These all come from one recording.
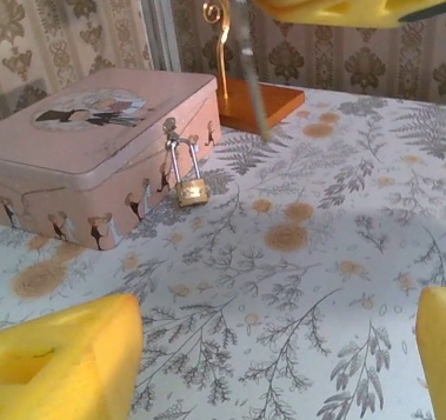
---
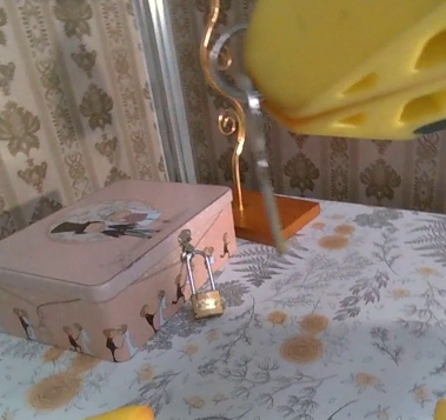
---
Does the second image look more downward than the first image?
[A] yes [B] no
[B]

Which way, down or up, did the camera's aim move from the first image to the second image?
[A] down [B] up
[B]

